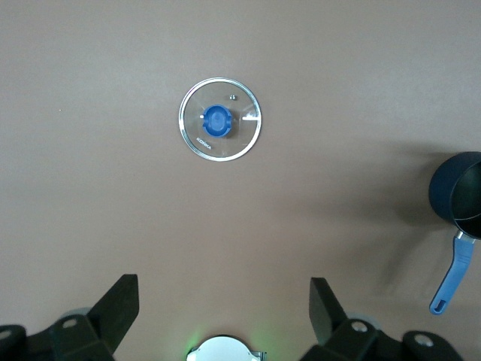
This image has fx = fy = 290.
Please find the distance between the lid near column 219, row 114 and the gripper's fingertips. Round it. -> 44 centimeters
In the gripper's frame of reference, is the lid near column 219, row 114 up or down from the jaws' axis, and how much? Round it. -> up by 16 centimeters
